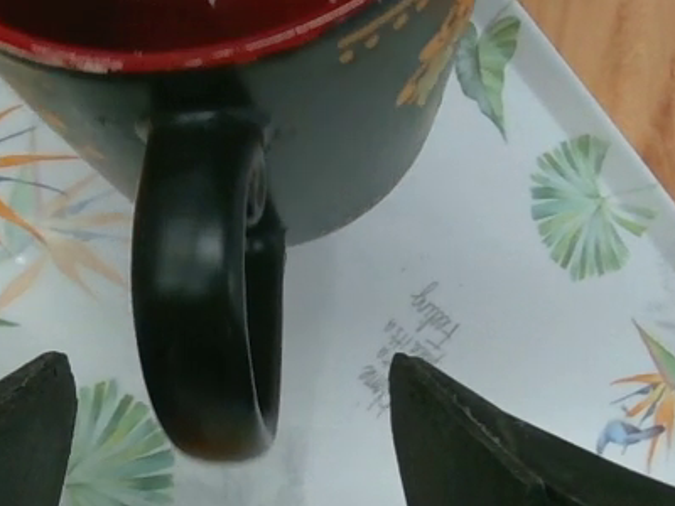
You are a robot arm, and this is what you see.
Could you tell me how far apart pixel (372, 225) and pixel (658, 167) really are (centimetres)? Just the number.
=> 17.5
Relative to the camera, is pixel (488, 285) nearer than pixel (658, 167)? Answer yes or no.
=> Yes.
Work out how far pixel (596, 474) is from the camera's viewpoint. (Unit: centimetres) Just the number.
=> 9.0
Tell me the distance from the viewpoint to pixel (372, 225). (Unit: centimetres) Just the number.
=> 32.6
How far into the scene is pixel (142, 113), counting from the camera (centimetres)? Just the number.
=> 10.3
